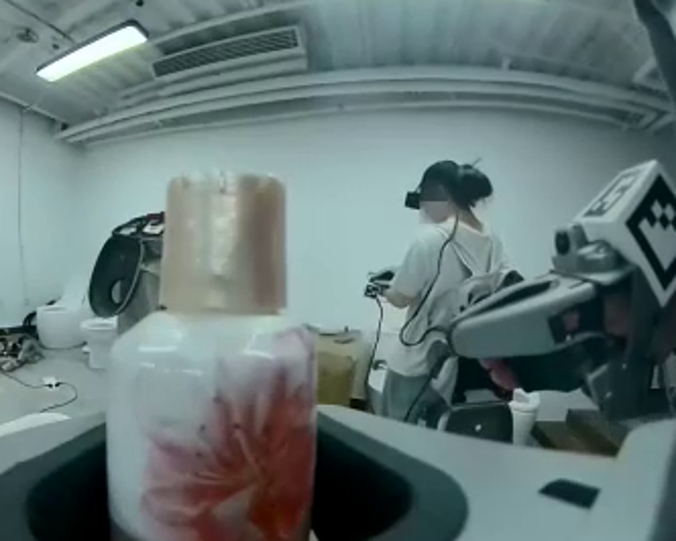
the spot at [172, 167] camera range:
2.71 meters
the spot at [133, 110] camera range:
2.24 meters
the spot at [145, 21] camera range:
1.54 meters
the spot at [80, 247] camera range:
2.83 meters
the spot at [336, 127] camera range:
2.58 meters
